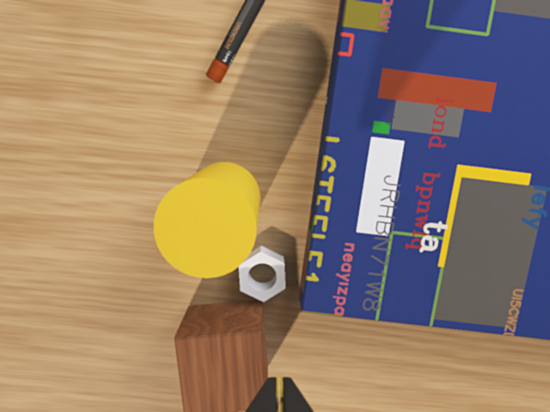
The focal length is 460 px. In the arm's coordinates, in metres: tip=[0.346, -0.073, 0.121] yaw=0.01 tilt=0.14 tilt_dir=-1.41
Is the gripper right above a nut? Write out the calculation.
Nut: at (265, 287)
Going straight down, the gripper lands at: (275, 272)
Error right in the picture ≈ -0.006 m
Error up in the picture ≈ -0.006 m
Picture right, in the arm's axes = (cos(yaw), sin(yaw)) = (cos(0.01), sin(0.01)) = (1.000, 0.010)
Picture up, in the arm's axes = (-sin(yaw), cos(yaw)) = (-0.010, 1.000)
Move = error right · picture right + error up · picture up = -0.006 · (1.000, 0.010) + (-0.006) · (-0.010, 1.000) = (-0.006, -0.006) m
Target = tip + move = (0.346, -0.073) + (-0.006, -0.006) = (0.340, -0.079) m
Distance to move = √((-0.006)² + (-0.006)²) = 0.008 m
Lined up (within 0.02 m)? 0.008 < 0.02, so yes
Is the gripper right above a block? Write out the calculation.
Block: at (221, 355)
Going straight down, the gripper lands at: (275, 272)
Error right in the picture ≈ -0.028 m
Error up in the picture ≈ -0.030 m
Picture right, in the arm's axes = (cos(yaw), sin(yaw)) = (cos(0.01), sin(0.01)) = (1.000, 0.010)
Picture up, in the arm's axes = (-sin(yaw), cos(yaw)) = (-0.010, 1.000)
Move = error right · picture right + error up · picture up = -0.028 · (1.000, 0.010) + (-0.030) · (-0.010, 1.000) = (-0.028, -0.030) m
Target = tip + move = (0.346, -0.073) + (-0.028, -0.030) = (0.318, -0.103) m
Distance to move = √((-0.028)² + (-0.030)²) = 0.041 m
Lined up (within 0.02 m)? 0.041 ≥ 0.02, so no
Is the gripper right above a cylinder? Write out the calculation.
Cylinder: at (209, 221)
Going straight down, the gripper lands at: (275, 272)
Error right in the picture ≈ -0.027 m
Error up in the picture ≈ 0.048 m
Picture right, in the arm's axes = (cos(yaw), sin(yaw)) = (cos(0.01), sin(0.01)) = (1.000, 0.010)
Picture up, in the arm's axes = (-sin(yaw), cos(yaw)) = (-0.010, 1.000)
Move = error right · picture right + error up · picture up = -0.027 · (1.000, 0.010) + 0.048 · (-0.010, 1.000) = (-0.027, 0.048) m
Target = tip + move = (0.346, -0.073) + (-0.027, 0.048) = (0.319, -0.025) m
Distance to move = √((-0.027)² + 0.048²) = 0.055 m
Lined up (within 0.02 m)? 0.055 ≥ 0.02, so no
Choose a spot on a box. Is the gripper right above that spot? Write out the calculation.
Box: at (435, 168)
Going straight down, the gripper lands at: (275, 272)
Error right in the picture ≈ 0.083 m
Error up in the picture ≈ 0.064 m
Picture right, in the arm's axes = (cos(yaw), sin(yaw)) = (cos(0.01), sin(0.01)) = (1.000, 0.010)
Picture up, in the arm's axes = (-sin(yaw), cos(yaw)) = (-0.010, 1.000)
Move = error right · picture right + error up · picture up = 0.083 · (1.000, 0.010) + 0.064 · (-0.010, 1.000) = (0.082, 0.065) m
Target = tip + move = (0.346, -0.073) + (0.082, 0.065) = (0.428, -0.008) m
Distance to move = √(0.082² + 0.065²) = 0.105 m
Lined up (within 0.02 m)? 0.105 ≥ 0.02, so no
